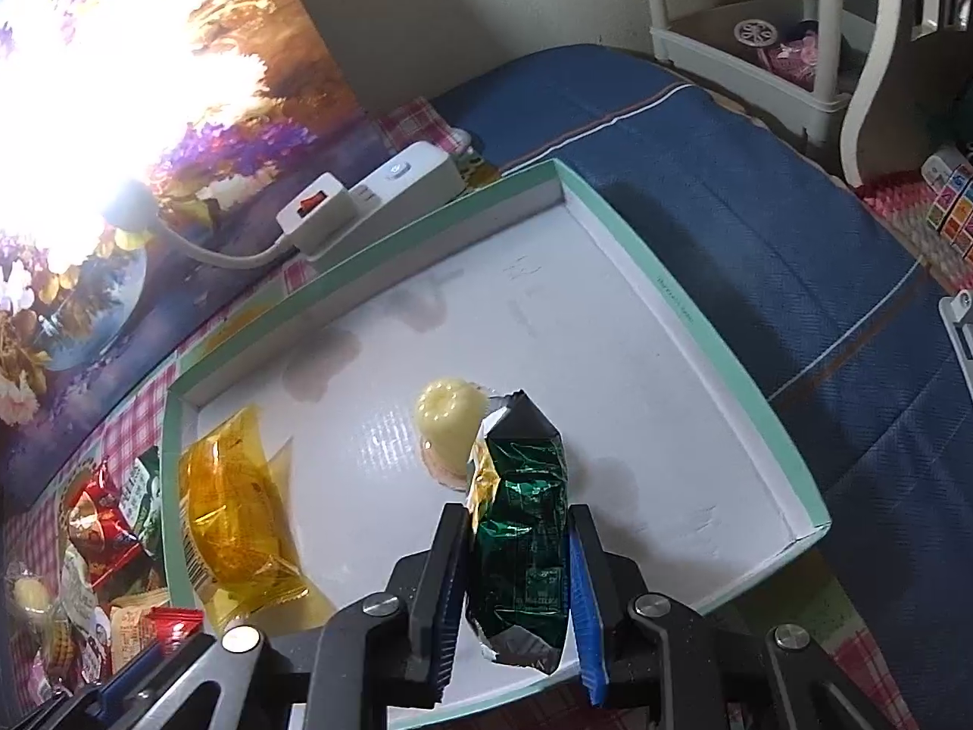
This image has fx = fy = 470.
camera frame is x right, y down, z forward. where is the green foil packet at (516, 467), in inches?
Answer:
(0.1, 0.7, 4.5)
